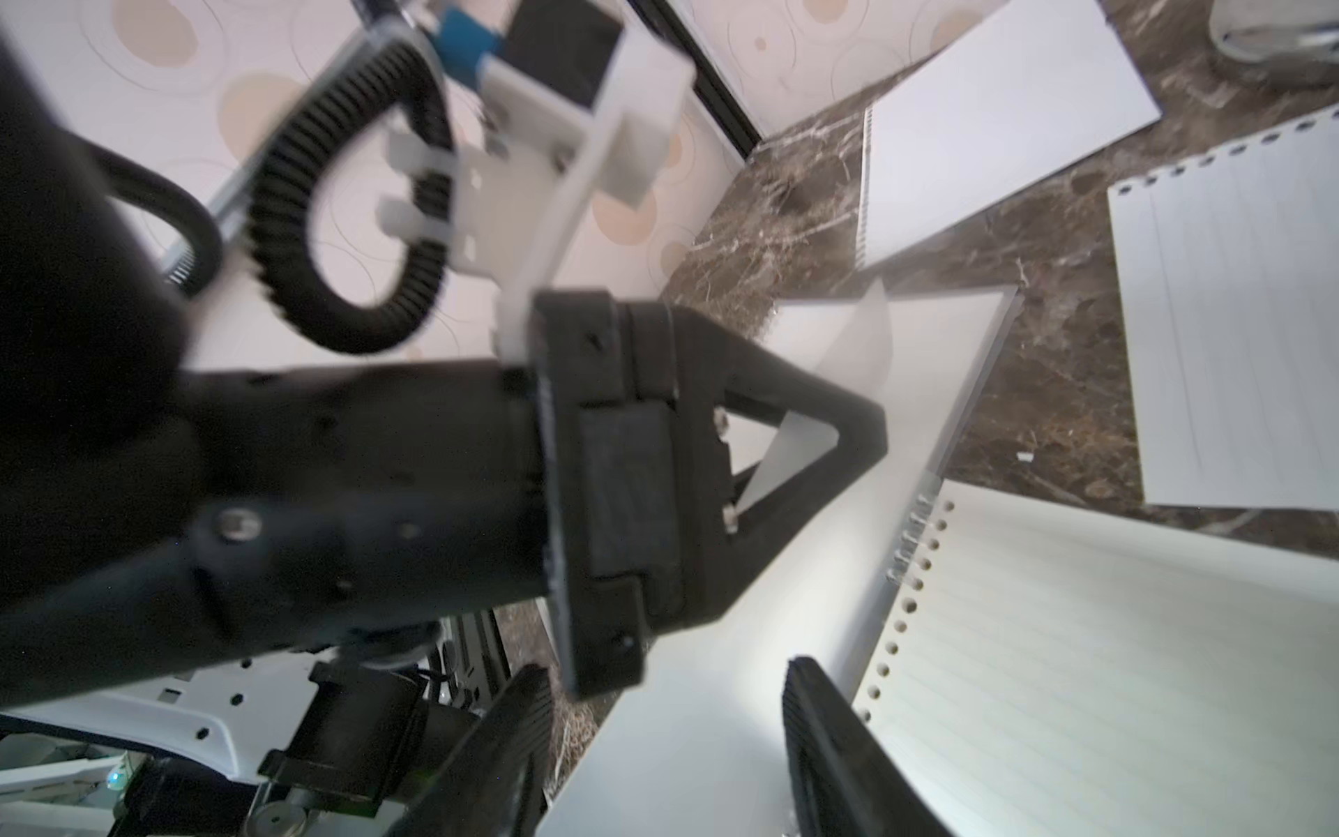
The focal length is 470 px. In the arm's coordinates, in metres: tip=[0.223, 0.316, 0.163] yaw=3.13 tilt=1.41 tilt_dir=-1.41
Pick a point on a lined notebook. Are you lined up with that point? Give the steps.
Lined notebook: pixel (1099, 684)
Where the gripper would land if lowered vertically: (968, 825)
Error right in the picture ≈ 0.058 m
Error up in the picture ≈ 0.028 m
Picture right, in the arm's axes = (cos(yaw), sin(yaw)) = (cos(3.13), sin(3.13)) = (-1.000, 0.012)
Picture up, in the arm's axes = (-sin(yaw), cos(yaw)) = (-0.012, -1.000)
Move = error right × picture right + error up × picture up = 0.058 × (-1.000, 0.012) + 0.028 × (-0.012, -1.000) = (-0.058, -0.027) m
Target = tip + move = (0.223, 0.316) + (-0.058, -0.027) = (0.165, 0.289) m
Length of the move = √((-0.058)² + (-0.027)²) = 0.064 m
Lined up (within 0.02 m)? 0.064 ≥ 0.02, so no
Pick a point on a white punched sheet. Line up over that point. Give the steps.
White punched sheet: pixel (1034, 91)
Where the gripper would land if lowered vertically: (968, 825)
Error right in the picture ≈ 0.222 m
Error up in the picture ≈ 0.362 m
Picture right, in the arm's axes = (cos(yaw), sin(yaw)) = (cos(3.13), sin(3.13)) = (-1.000, 0.012)
Picture up, in the arm's axes = (-sin(yaw), cos(yaw)) = (-0.012, -1.000)
Move = error right × picture right + error up × picture up = 0.222 × (-1.000, 0.012) + 0.362 × (-0.012, -1.000) = (-0.226, -0.359) m
Target = tip + move = (0.223, 0.316) + (-0.226, -0.359) = (-0.003, -0.043) m
Length of the move = √((-0.226)² + (-0.359)²) = 0.424 m
Already lined up (within 0.02 m)? 0.424 ≥ 0.02, so no
